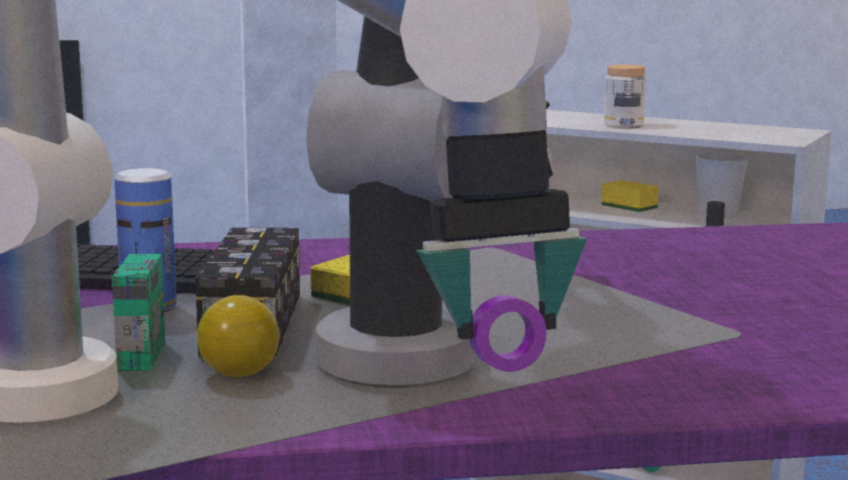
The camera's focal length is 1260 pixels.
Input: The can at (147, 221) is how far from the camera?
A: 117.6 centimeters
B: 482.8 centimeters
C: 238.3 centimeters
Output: A: 117.6 centimeters
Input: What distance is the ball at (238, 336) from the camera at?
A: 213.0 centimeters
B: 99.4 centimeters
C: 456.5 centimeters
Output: B: 99.4 centimeters
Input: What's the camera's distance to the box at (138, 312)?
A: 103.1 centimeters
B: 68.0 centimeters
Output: A: 103.1 centimeters
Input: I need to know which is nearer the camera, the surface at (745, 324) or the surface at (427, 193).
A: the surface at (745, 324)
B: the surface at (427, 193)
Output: B: the surface at (427, 193)
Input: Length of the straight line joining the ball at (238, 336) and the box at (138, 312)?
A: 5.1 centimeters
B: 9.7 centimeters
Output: B: 9.7 centimeters
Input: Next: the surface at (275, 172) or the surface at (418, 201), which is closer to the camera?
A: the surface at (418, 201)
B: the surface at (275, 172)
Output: A: the surface at (418, 201)
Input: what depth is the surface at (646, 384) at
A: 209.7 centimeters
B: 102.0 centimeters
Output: B: 102.0 centimeters
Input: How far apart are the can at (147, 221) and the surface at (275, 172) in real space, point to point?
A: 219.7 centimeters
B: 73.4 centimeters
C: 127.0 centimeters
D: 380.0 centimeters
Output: A: 219.7 centimeters
